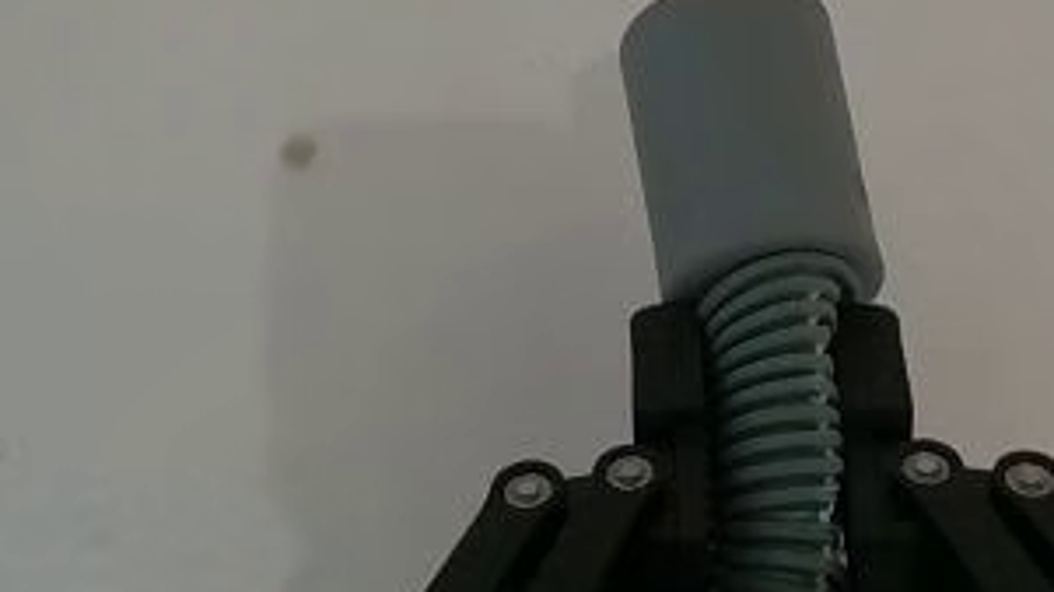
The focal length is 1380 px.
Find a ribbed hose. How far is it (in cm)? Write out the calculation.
Pixel: (768, 317)
Edges: (716, 438), (842, 444)
Size in the image = sqrt((842 - 716)^2 + (444 - 438)^2) = 126 px
Actual size: about 1.5 cm
Distance from the camera = focal length * actual size / size in the image = 1380 * 1.5 / 126 = 16.4 cm
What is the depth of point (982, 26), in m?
0.266
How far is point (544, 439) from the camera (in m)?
0.215
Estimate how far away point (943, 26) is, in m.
0.265
